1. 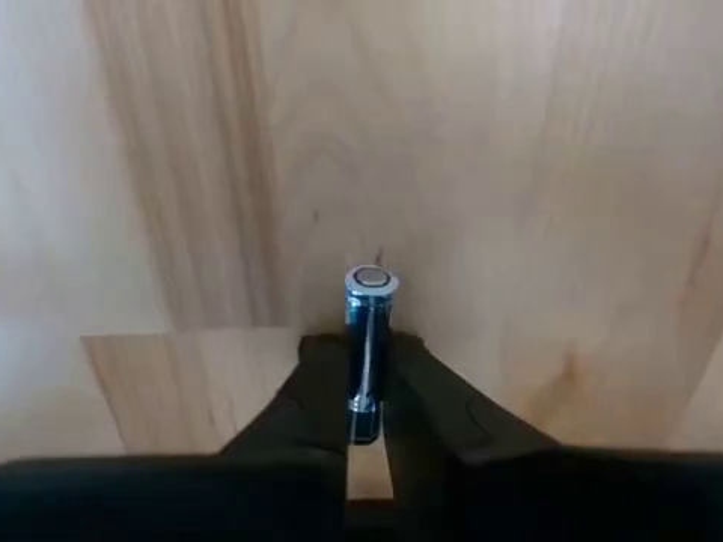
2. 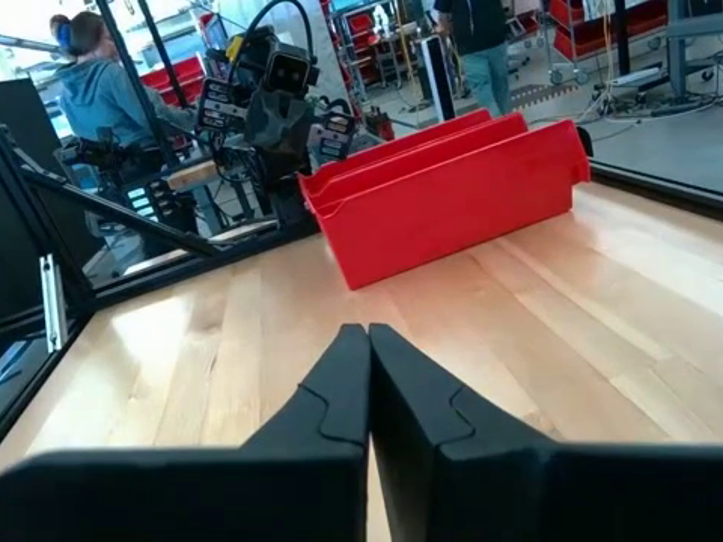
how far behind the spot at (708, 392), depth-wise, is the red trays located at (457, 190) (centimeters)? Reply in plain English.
Close to 22.5cm.

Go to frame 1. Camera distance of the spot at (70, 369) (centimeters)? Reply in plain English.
Close to 8.6cm.

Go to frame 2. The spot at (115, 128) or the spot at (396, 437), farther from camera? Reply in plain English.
Probably the spot at (115, 128).

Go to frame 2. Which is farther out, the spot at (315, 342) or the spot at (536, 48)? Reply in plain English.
The spot at (536, 48) is more distant.

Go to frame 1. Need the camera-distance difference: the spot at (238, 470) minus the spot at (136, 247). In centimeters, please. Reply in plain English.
Something like -4.0cm.

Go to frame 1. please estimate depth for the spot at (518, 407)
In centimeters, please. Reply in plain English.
Roughly 10.1cm.

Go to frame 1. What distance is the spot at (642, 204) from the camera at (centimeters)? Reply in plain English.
Close to 7.8cm.

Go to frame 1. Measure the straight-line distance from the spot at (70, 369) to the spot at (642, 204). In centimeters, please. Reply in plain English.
10.1cm

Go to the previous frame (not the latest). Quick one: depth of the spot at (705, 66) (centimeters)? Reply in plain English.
Around 6.8cm.

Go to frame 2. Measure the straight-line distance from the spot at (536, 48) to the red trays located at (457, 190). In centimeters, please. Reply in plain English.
That's roughly 531.0cm.

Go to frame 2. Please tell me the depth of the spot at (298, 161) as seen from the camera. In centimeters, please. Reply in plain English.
Estimated at 72.0cm.

